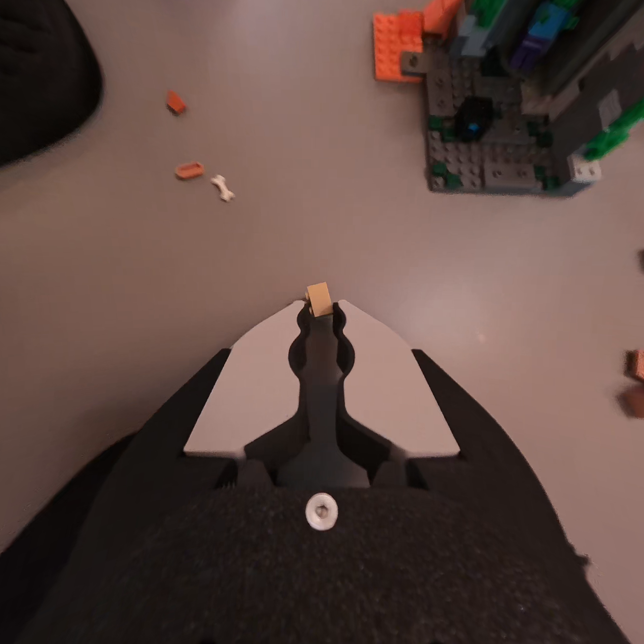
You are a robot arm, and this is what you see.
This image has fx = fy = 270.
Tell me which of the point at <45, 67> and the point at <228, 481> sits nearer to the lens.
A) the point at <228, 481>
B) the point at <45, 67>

A

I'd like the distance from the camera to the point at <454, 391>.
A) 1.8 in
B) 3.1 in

B

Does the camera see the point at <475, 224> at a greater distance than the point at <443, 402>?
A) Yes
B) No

A

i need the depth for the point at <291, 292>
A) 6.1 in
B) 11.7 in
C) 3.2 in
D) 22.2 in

A

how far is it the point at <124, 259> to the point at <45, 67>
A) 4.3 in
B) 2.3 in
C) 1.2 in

A

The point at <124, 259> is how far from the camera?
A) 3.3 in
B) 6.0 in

B

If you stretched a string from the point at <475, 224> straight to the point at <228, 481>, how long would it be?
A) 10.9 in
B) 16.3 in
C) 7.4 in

C

